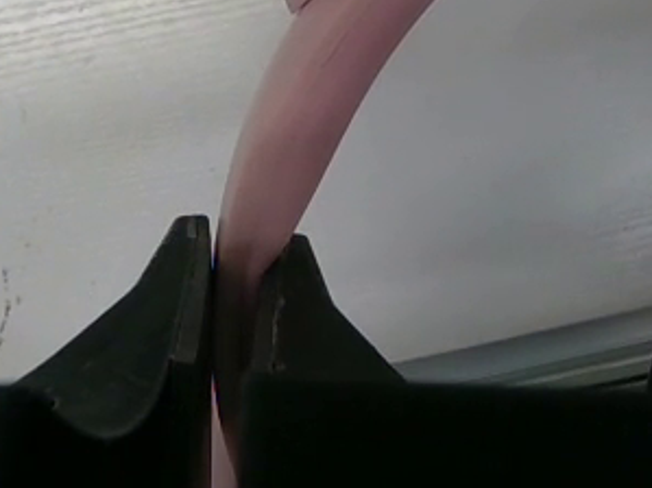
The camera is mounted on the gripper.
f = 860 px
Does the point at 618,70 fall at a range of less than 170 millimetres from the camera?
no
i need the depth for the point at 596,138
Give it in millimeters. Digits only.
403
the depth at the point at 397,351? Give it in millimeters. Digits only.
431
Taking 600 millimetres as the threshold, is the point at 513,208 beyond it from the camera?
no
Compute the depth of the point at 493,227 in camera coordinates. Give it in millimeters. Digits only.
414
